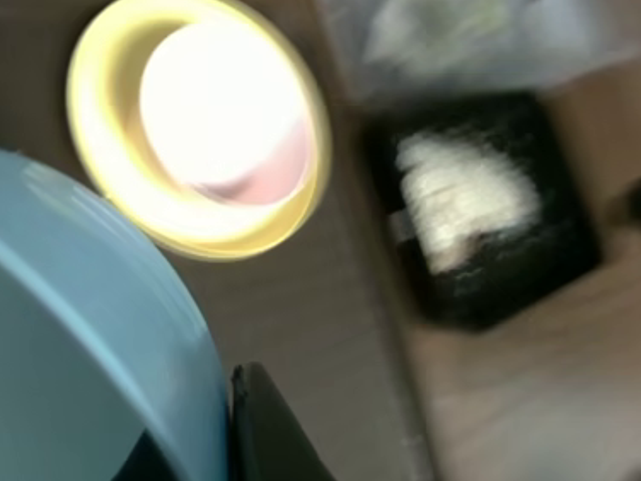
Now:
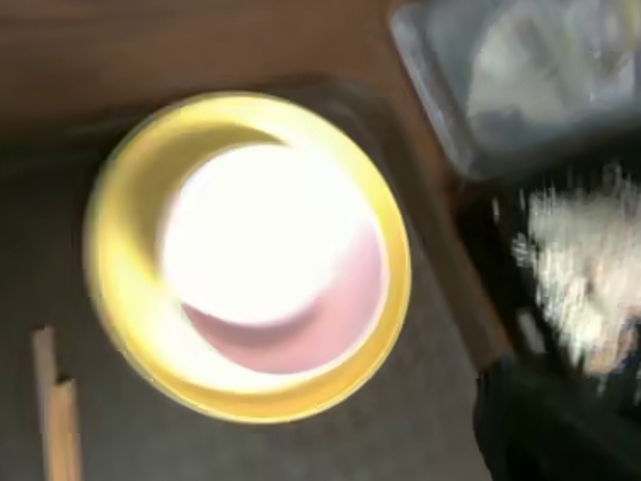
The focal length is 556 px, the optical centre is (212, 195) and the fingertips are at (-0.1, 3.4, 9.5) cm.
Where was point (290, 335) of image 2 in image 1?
[229, 196]
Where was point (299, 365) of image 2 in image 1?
[238, 216]
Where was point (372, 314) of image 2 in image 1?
[298, 182]
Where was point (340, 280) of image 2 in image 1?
[273, 160]
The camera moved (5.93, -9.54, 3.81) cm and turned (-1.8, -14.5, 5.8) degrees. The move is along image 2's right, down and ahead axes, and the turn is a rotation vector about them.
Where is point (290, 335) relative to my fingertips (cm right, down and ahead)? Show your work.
In image 1: (229, 196)
Lens distortion: small
Without the rotation = (229, 196) rotated by (1.8, 14.5, -5.8) degrees = (373, 169)
Shift in y = 169 − 335 = -166 px
Pixels from centre = 169 − 195 = -26 px
Depth = (focal length × move down − pixels from centre × move ahead) ÷ shift = (556 × (-9.54) − (-26) × 3.81) ÷ (-166) = (-5304.24 − (-99.06)) ÷ (-166) = -5205.18 ÷ (-166) = 31.4 cm
Right of the camera = (x − centre x) × depth ÷ focal length = (290 − 212) × 31.4 ÷ 556 = 4.4 cm
Down from the camera = (y − centre y) × depth ÷ focal length = (335 − 195) × 31.4 ÷ 556 = 7.9 cm
From the fingertips = (right, down, depth) − fingertips = (4.4, 7.9, 31.4) − (-0.1, 3.4, 9.5) = (4.5, 4.5, 21.9) cm
Would closing now pinch that exact spot? no
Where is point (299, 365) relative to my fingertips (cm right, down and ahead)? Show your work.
In image 1: (238, 216)
Lens distortion: small
Without the rotation = (238, 216) rotated by (1.8, 14.5, -5.8) degrees = (385, 189)
Shift in y = 189 − 365 = -176 px
Pixels from centre = 189 − 195 = -6 px
Depth = (focal length × move down − pixels from centre × move ahead) ÷ shift = (556 × (-9.54) − (-6) × 3.81) ÷ (-176) = (-5304.24 − (-22.86)) ÷ (-176) = -5281.38 ÷ (-176) = 30.0 cm
Right of the camera = (x − centre x) × depth ÷ focal length = (299 − 212) × 30.0 ÷ 556 = 4.7 cm
Down from the camera = (y − centre y) × depth ÷ focal length = (365 − 195) × 30.0 ÷ 556 = 9.2 cm
From the fingertips = (right, down, depth) − fingertips = (4.7, 9.2, 30.0) − (-0.1, 3.4, 9.5) = (4.8, 5.8, 20.5) cm
Would closing now pinch that exact spot? no
